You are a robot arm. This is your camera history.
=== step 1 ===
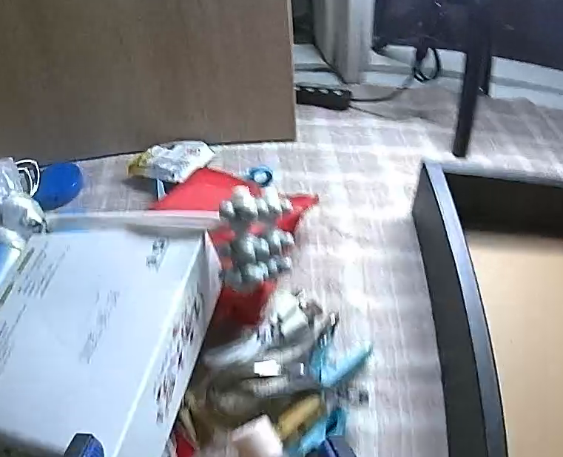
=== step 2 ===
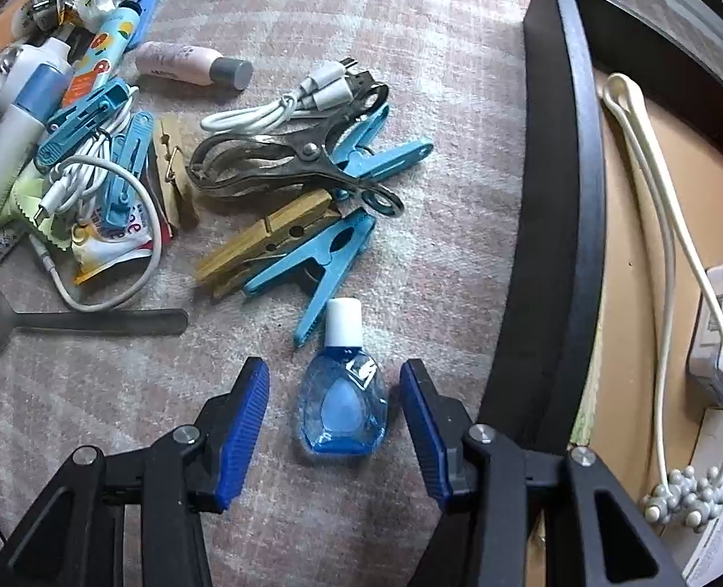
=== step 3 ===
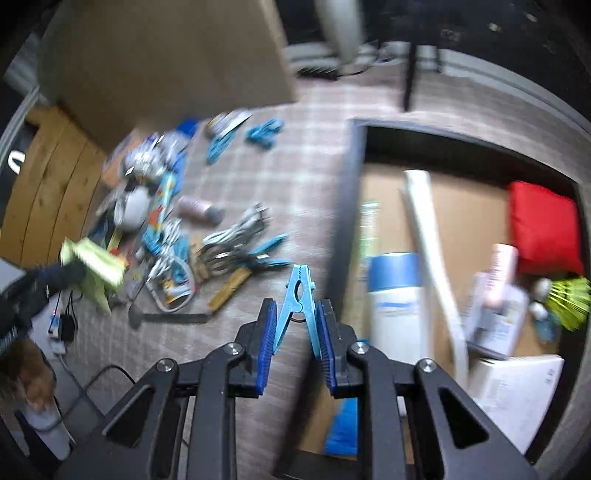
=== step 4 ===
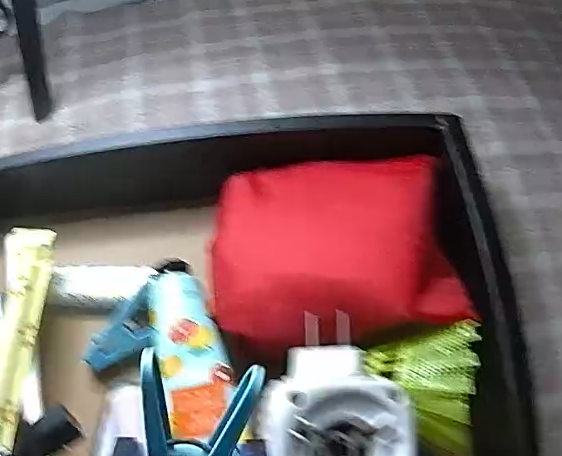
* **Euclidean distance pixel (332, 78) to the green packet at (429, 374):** 0.21 meters
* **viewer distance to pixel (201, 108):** 0.32 meters
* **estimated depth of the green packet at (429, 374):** 0.19 meters
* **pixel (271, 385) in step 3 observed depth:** 0.18 meters
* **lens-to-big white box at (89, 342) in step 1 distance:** 0.18 meters
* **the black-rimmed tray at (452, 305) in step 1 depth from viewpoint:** 0.24 meters
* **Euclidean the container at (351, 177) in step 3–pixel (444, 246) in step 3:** 0.10 meters
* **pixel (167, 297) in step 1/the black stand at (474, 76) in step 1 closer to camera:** pixel (167, 297) in step 1
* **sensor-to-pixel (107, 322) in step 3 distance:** 0.27 meters
